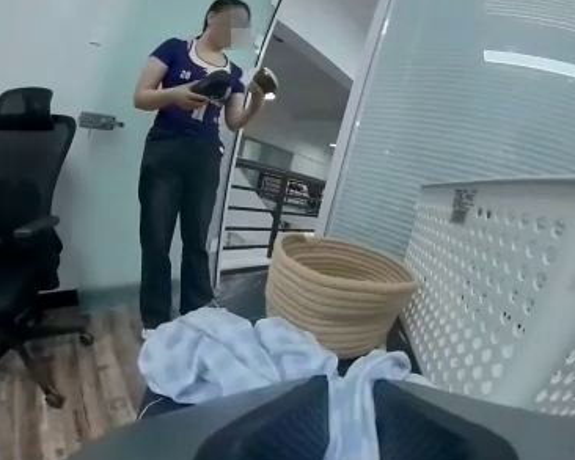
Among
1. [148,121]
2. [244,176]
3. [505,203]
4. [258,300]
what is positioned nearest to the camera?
[505,203]

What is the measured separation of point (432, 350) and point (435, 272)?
99 millimetres

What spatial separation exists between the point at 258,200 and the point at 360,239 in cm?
163.9

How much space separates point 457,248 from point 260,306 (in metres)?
0.273

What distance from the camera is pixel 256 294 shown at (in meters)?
0.379

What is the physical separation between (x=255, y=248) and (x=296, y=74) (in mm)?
2112

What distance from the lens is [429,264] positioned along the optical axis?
0.274 meters

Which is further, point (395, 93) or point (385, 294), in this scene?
point (395, 93)

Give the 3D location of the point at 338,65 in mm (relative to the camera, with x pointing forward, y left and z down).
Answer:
(2280, -451, -1774)

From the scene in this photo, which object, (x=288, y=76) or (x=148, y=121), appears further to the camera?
(x=288, y=76)

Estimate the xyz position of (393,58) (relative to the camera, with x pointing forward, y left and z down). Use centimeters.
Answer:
(80.3, -38.1, -71.2)

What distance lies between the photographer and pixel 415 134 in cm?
73.9

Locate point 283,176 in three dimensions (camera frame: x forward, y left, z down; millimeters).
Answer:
(2398, 46, -531)

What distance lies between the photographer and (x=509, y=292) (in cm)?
11.2

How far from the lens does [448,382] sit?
0.486ft

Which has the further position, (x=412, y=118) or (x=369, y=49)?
(x=369, y=49)

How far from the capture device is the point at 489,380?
0.333ft

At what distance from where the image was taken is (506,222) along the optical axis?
133 mm

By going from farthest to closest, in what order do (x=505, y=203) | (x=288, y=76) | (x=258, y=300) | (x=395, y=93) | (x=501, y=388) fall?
(x=288, y=76)
(x=395, y=93)
(x=258, y=300)
(x=505, y=203)
(x=501, y=388)

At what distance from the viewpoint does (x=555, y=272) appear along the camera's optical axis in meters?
0.077

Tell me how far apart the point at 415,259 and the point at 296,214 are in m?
2.263

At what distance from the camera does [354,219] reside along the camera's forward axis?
91.6 cm

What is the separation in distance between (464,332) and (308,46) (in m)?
2.692
